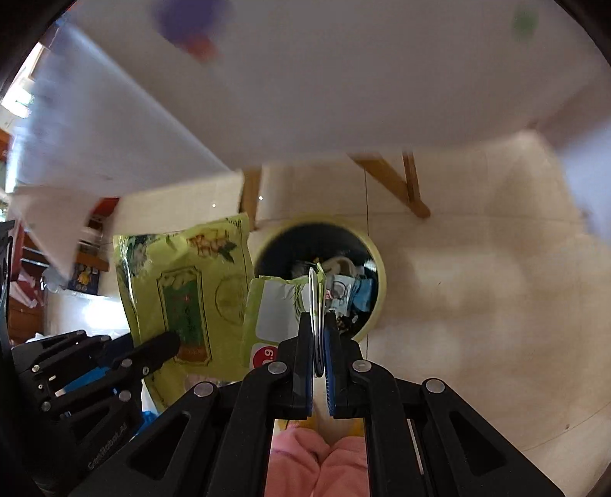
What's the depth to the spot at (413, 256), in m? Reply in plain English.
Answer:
The distance between the camera and the spot at (413, 256) comes out to 0.61 m.
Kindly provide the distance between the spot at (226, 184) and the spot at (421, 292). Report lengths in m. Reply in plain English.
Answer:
As the crow flies, the spot at (226, 184) to the spot at (421, 292) is 0.75 m.
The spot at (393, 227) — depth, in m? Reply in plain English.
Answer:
The spot at (393, 227) sits 0.64 m from the camera.
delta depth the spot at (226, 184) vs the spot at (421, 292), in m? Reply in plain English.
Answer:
The extra depth of the spot at (226, 184) over the spot at (421, 292) is 0.26 m.
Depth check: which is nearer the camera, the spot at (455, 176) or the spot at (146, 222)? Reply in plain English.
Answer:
Measured from the camera, the closer of the spot at (455, 176) and the spot at (146, 222) is the spot at (455, 176).
